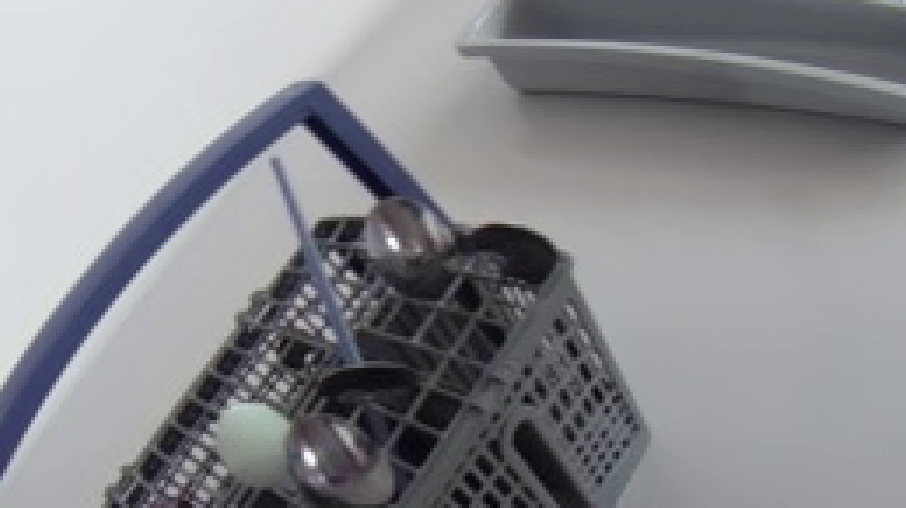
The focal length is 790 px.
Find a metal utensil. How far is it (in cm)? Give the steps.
Location: (337, 467)
Edge pixels: (295, 422), (379, 506)
Apparent span = √((379 - 295)² + (506 - 422)²) = 119 px
Physical span ≈ 3.6 cm
Distance = focal length × physical span / apparent span = 790 × 3.6 / 119 = 23.9 cm
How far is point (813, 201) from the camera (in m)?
0.371
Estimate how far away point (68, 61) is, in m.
0.632
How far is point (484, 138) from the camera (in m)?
0.570
